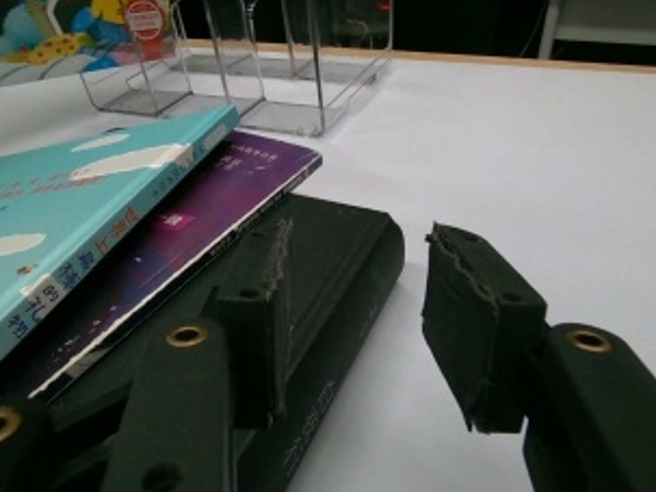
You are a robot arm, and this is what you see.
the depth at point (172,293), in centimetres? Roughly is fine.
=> The camera is 17 cm from point (172,293).
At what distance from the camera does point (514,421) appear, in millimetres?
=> I'd say 79 mm.
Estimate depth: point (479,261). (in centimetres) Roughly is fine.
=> Estimated at 9 cm.
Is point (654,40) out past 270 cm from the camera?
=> no
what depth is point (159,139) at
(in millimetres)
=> Close to 227 mm.
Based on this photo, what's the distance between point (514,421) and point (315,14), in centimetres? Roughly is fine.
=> Around 27 cm.
